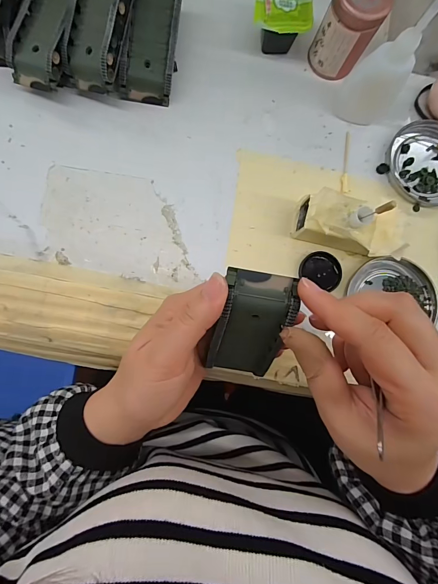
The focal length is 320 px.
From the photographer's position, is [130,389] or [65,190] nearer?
[130,389]

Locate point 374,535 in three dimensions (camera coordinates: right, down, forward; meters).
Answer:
(0.093, 0.145, 0.203)

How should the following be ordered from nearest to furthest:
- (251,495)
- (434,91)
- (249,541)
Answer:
(249,541)
(251,495)
(434,91)

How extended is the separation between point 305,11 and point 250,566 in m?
0.39

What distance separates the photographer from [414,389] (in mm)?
152

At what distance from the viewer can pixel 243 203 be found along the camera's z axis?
11.21 inches

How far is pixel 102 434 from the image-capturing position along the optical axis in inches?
8.37

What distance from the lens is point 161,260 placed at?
0.905 ft

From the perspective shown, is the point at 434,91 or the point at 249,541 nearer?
the point at 249,541

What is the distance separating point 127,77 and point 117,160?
68 mm

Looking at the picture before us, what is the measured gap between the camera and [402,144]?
304 mm

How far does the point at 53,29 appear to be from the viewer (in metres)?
0.25

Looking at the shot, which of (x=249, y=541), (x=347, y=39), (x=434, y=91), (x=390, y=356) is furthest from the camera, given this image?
(x=434, y=91)

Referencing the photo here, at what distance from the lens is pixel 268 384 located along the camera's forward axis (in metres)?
0.27

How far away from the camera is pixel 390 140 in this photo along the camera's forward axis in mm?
299

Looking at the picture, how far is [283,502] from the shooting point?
21.3 centimetres

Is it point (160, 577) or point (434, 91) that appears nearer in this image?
point (160, 577)

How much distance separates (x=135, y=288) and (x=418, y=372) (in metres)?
0.20

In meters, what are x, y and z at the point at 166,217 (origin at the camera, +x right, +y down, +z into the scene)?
(-0.046, -0.066, 0.279)

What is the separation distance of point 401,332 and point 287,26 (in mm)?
262

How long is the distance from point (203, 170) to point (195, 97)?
6.7 centimetres

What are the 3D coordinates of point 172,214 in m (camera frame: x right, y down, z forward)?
(-0.041, -0.068, 0.280)

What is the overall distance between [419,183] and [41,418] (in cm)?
37.4
